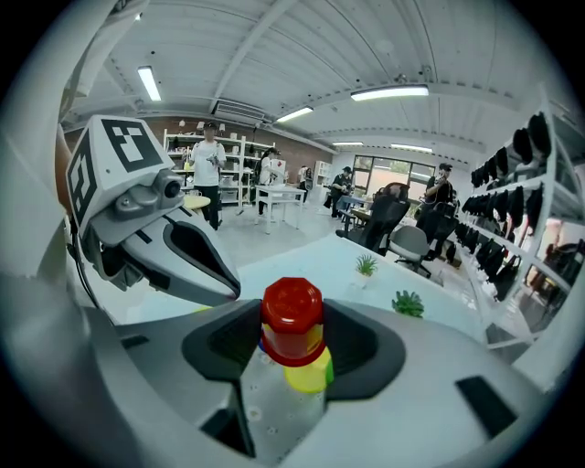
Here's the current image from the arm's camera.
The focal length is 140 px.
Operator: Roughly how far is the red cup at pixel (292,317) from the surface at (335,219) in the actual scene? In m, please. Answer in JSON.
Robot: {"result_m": 3.92}
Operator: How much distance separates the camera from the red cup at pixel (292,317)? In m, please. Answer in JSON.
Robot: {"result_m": 0.08}
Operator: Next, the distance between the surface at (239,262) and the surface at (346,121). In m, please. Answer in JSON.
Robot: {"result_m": 4.35}
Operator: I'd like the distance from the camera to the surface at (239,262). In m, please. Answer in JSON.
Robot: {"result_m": 1.64}
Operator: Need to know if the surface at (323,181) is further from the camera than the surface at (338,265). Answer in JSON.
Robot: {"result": true}
